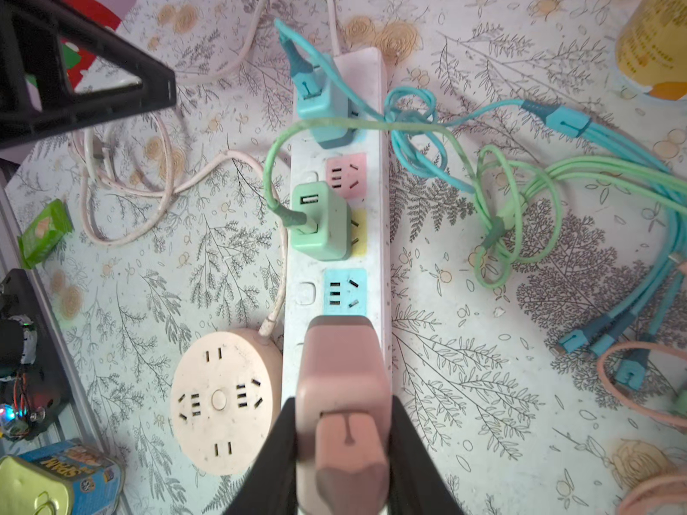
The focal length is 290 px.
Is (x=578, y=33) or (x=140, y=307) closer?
(x=578, y=33)

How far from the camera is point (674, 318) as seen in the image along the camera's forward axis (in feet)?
0.571

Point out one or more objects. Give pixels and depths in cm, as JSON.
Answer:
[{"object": "white power strip", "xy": [375, 232], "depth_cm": 20.9}, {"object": "free blue socket", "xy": [344, 290], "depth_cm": 21.0}, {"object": "pink plug", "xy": [344, 383], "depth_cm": 7.4}]

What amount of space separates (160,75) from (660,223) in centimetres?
30.5

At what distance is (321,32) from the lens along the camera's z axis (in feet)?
0.941

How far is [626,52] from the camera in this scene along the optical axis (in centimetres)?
18.8

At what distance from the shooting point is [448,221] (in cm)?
22.3

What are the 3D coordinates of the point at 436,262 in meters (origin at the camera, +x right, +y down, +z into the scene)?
(0.071, 0.004, 0.222)

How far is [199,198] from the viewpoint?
0.308 meters

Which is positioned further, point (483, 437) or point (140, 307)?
point (140, 307)

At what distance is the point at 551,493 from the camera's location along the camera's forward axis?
182 mm

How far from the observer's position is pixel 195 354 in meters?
0.246

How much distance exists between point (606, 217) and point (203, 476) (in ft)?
1.215

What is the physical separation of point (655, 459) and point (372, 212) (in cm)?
21.5

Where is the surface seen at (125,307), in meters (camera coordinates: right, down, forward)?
(-0.241, 0.051, 0.320)

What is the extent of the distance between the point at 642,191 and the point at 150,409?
43.5cm

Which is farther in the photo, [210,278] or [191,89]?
[191,89]

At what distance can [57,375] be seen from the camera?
329 mm
